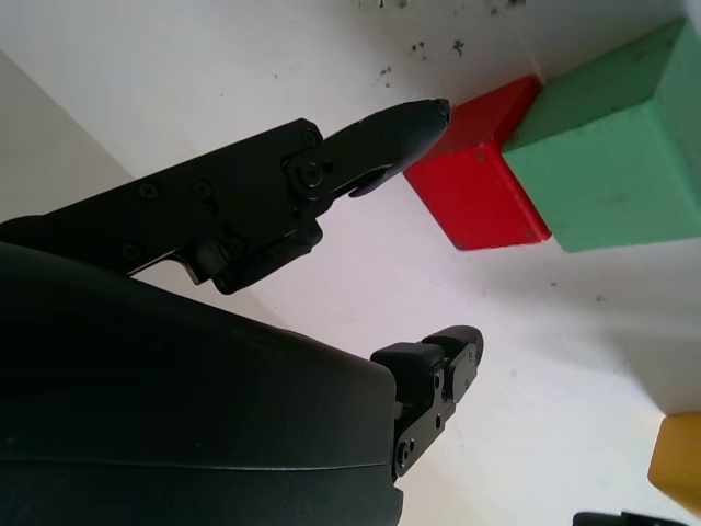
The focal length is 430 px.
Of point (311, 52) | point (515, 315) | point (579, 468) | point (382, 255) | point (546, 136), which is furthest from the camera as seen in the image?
point (579, 468)

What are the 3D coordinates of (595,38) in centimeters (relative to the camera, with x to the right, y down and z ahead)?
(8.1, -7.8, 14.7)

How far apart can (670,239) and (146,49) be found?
355 millimetres

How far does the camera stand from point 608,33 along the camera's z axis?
0.473ft

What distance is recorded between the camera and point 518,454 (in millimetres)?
461

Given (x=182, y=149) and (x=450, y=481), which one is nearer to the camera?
(x=182, y=149)

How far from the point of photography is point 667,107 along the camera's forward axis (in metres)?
0.11

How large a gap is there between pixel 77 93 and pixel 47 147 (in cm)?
11.5

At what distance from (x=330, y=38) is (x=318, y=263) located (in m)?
0.23

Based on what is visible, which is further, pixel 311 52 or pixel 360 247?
pixel 360 247

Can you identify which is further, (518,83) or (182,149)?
(182,149)

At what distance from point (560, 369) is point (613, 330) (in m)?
0.07

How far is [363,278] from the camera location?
1.251 ft

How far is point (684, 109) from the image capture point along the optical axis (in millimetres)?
119

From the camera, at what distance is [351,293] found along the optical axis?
418 millimetres

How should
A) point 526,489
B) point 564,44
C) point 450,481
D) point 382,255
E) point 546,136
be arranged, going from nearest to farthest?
point 546,136 → point 564,44 → point 382,255 → point 526,489 → point 450,481

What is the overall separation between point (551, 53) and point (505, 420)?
0.36 meters

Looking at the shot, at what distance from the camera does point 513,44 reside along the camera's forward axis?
165mm

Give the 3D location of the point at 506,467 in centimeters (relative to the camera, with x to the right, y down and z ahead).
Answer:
(17.7, 24.5, 51.5)

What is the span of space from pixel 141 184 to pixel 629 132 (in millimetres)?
120

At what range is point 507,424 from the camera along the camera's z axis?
1.389 ft

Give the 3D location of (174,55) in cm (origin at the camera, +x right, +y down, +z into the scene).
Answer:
(-13.2, -14.9, 30.4)

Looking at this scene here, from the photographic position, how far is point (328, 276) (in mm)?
421
